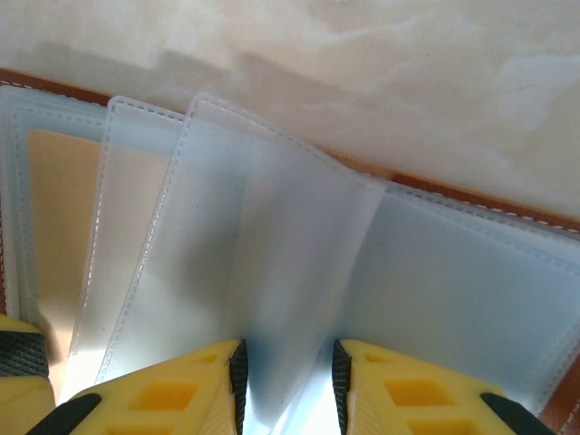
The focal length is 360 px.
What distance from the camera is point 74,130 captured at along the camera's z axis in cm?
8.3

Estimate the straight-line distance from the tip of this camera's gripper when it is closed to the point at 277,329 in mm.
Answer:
15

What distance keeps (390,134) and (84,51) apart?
77 mm

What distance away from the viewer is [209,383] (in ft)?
0.219

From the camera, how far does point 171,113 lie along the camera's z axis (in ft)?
0.275

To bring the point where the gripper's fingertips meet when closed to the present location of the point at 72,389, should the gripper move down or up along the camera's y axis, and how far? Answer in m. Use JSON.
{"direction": "down", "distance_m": 0.021}

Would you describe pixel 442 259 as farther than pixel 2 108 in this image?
No

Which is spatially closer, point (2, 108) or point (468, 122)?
point (468, 122)

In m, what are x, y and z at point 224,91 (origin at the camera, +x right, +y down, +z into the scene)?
(-0.015, -0.030, 0.082)

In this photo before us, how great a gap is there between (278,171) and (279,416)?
0.063m

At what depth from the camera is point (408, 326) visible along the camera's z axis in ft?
0.261

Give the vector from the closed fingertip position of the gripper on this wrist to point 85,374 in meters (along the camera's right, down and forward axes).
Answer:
(-0.066, 0.014, 0.019)

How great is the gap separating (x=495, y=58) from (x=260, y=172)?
0.051 metres

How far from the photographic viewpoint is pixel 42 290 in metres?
0.104

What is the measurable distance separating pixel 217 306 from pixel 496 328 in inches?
2.50

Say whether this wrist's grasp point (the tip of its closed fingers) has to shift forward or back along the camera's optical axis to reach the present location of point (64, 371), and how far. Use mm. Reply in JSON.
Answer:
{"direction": "forward", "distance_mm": 24}

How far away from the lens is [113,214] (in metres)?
0.086

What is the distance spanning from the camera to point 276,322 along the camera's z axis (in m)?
0.083

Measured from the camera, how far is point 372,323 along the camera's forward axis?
0.080 metres

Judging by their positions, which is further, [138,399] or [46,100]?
[46,100]

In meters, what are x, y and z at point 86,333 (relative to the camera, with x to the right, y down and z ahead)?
(-0.058, 0.032, 0.100)

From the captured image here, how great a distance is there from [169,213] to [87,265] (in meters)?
0.031

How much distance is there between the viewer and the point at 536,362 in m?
0.079

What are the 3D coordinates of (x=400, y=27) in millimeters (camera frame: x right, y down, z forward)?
(22, -39, 71)
